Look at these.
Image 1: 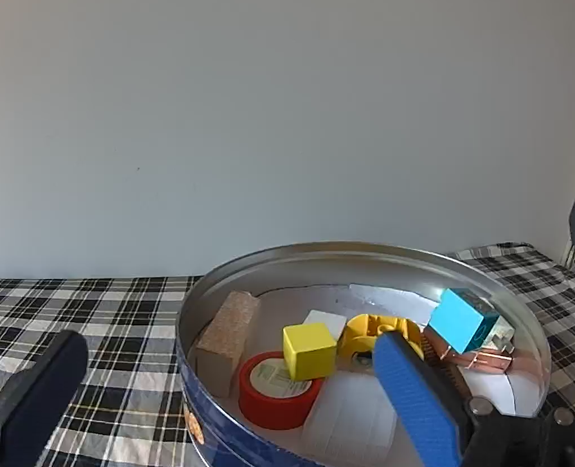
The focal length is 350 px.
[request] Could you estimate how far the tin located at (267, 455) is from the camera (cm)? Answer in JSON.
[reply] {"estimate_cm": 11.9}
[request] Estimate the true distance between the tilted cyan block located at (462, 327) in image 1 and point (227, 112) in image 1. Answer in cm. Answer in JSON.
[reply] {"estimate_cm": 31.7}
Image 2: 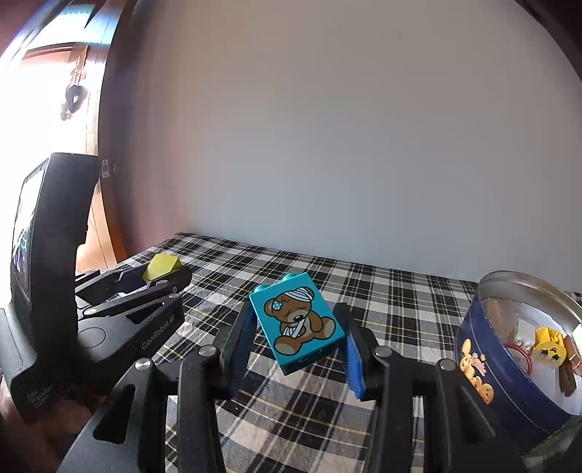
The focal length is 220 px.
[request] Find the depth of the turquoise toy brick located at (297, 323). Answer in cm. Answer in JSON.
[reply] {"estimate_cm": 9.2}
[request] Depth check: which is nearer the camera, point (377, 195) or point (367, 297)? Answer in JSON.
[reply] {"estimate": "point (367, 297)"}
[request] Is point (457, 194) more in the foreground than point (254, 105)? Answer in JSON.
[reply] {"estimate": true}
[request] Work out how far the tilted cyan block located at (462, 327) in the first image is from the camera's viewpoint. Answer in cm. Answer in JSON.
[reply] {"estimate_cm": 20.9}
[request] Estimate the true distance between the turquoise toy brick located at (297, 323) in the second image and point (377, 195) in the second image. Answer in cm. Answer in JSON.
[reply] {"estimate_cm": 30.7}
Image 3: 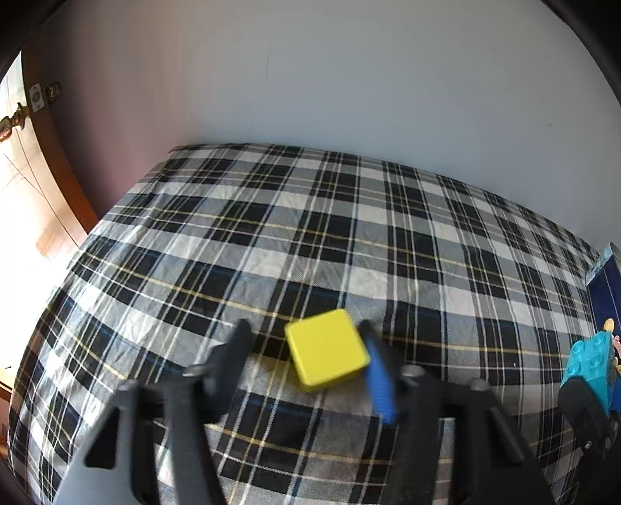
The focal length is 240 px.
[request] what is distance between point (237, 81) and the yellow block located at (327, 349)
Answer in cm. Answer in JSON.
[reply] {"estimate_cm": 29.7}
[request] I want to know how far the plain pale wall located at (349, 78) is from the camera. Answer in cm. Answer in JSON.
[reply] {"estimate_cm": 19.3}
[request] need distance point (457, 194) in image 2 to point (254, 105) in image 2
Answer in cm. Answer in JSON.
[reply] {"estimate_cm": 39.3}
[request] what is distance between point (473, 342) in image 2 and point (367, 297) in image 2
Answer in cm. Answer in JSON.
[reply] {"estimate_cm": 16.4}
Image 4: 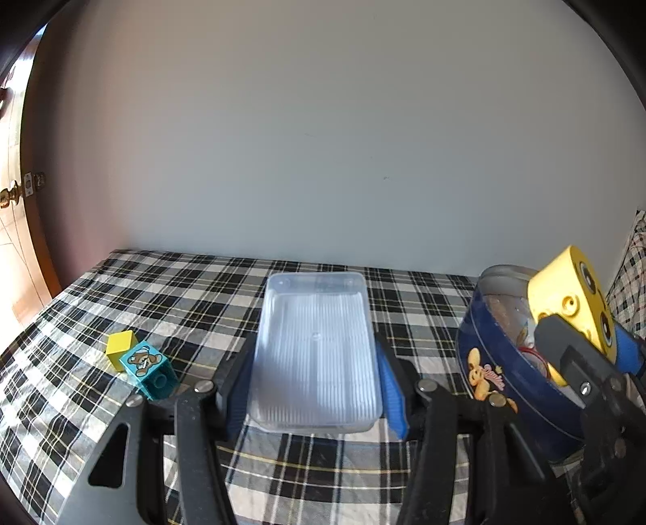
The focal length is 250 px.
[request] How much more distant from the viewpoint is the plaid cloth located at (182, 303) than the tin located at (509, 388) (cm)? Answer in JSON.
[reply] {"estimate_cm": 14.3}
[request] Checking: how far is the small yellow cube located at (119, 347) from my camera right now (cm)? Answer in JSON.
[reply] {"estimate_cm": 16.5}
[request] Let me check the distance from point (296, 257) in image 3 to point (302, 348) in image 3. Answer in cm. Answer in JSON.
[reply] {"estimate_cm": 7.4}
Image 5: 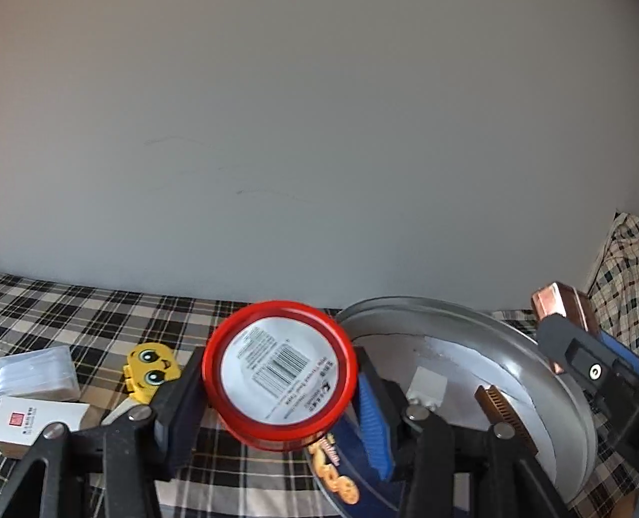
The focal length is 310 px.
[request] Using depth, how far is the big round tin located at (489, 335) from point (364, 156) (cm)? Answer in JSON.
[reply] {"estimate_cm": 25.8}
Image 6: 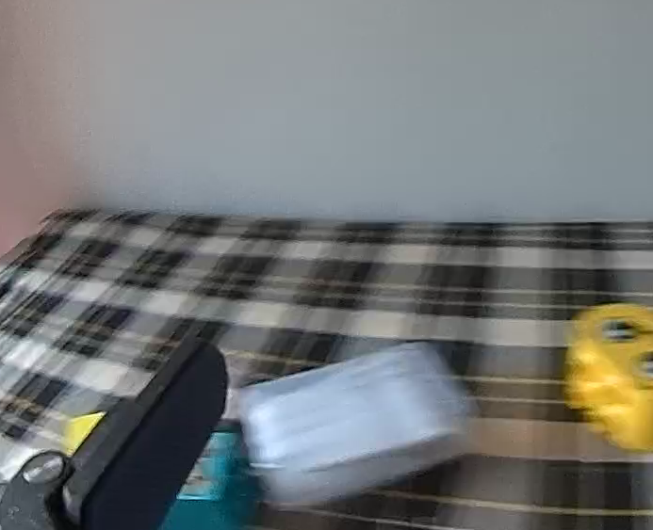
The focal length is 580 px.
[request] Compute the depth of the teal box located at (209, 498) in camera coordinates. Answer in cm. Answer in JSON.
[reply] {"estimate_cm": 17.8}
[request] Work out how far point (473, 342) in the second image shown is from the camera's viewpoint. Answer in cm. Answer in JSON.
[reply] {"estimate_cm": 14.4}
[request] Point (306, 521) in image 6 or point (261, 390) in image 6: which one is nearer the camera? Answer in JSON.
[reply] {"estimate": "point (306, 521) in image 6"}
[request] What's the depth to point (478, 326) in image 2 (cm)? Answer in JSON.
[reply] {"estimate_cm": 14.5}
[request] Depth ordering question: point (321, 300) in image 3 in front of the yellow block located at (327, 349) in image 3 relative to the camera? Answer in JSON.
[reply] {"estimate": false}
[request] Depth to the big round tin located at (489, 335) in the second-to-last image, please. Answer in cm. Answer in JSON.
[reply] {"estimate_cm": 31.7}
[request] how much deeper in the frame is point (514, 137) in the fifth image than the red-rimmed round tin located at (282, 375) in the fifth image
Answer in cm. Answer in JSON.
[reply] {"estimate_cm": 28.3}
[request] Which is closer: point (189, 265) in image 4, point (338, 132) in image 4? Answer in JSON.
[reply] {"estimate": "point (338, 132) in image 4"}
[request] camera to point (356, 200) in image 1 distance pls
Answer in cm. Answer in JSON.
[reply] {"estimate_cm": 43.3}
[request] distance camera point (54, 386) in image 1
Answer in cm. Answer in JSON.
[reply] {"estimate_cm": 6.7}
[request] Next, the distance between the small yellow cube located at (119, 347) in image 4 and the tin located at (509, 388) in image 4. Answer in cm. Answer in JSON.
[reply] {"estimate_cm": 32.3}
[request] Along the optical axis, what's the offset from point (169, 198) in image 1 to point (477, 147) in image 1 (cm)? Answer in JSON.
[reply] {"estimate_cm": 6.2}
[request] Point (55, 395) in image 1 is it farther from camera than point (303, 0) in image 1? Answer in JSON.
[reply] {"estimate": false}
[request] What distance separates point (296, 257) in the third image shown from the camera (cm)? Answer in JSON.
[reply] {"estimate_cm": 15.8}
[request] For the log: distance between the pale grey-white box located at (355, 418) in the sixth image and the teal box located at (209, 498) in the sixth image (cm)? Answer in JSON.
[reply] {"estimate_cm": 6.4}
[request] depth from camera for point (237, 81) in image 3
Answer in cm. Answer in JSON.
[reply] {"estimate_cm": 21.5}
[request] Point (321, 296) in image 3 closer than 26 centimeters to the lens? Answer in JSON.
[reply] {"estimate": true}
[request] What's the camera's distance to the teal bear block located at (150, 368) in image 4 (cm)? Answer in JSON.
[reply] {"estimate_cm": 14.7}
